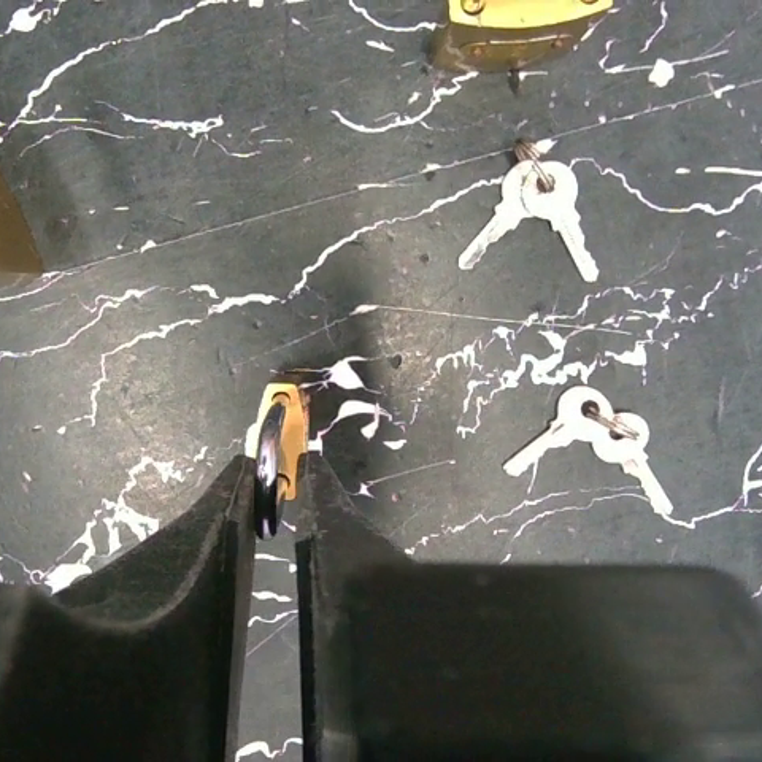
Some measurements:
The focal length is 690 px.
Q: lateral offset of the key at (508,215) from the end effector's fingertips.
[A] right 6 cm
[B] left 6 cm
A
What lateral offset do the fingertips have to make up to be aligned with the brass padlock at (499,35)?
[A] right 5 cm
[B] left 5 cm
A
Would the key at (508,215) remain out ahead of the end effector after it moves 9 cm forward?
[A] No
[B] Yes
A
Tell me the distance from the viewpoint to the brass padlock at (499,35).
[A] 125 cm
[B] 16 cm
[C] 32 cm
[D] 63 cm
B
